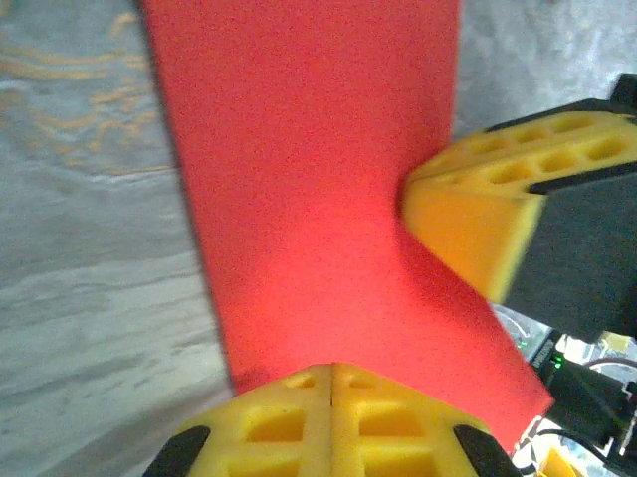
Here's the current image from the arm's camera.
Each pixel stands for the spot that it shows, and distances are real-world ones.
point-to-point distance the point at (464,73)–the point at (282,278) - 9.4 centimetres
camera-to-point at (90,358) distance - 6.9 centimetres
nearest pick (the point at (585,231), the point at (81,294)) - the point at (81,294)
the point at (289,44) z distance from camera - 8.0 centimetres
depth of the point at (282,278) - 9.7 centimetres
depth at the point at (464,73) - 13.1 centimetres
